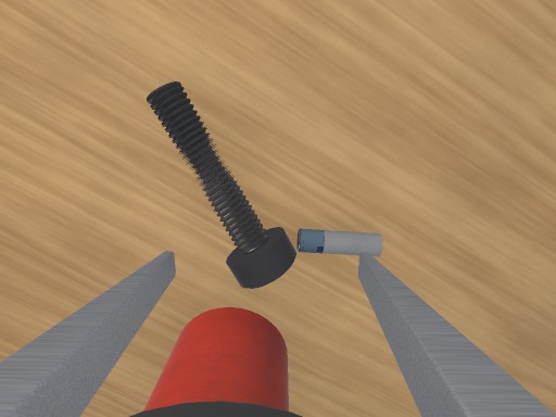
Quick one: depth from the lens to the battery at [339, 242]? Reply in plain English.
About 18.0cm.

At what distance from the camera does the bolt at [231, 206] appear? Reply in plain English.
About 16.1cm.

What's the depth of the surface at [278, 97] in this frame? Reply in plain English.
It's 17.2cm away.

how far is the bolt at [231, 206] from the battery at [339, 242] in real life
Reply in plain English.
About 6.7cm.

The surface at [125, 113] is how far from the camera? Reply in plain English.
The camera is 17.5cm from the surface at [125, 113].

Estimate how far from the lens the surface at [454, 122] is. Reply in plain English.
17.4cm, roughly.

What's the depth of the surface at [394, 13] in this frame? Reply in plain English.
The camera is 16.0cm from the surface at [394, 13].

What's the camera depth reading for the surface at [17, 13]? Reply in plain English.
It's roughly 16.2cm from the lens.

